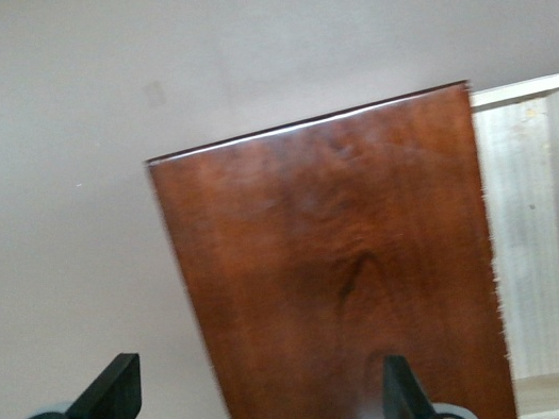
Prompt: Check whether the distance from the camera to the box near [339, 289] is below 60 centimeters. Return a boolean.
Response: true

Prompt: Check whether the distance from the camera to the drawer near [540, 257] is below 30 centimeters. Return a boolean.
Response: false

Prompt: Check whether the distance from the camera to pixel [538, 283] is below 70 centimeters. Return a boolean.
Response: true

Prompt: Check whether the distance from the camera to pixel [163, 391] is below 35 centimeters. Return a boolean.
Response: false

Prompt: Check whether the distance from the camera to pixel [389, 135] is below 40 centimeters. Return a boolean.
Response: true

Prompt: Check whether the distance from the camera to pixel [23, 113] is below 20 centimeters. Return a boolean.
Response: false

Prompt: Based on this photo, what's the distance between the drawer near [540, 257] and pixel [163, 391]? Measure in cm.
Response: roughly 54.8 centimeters

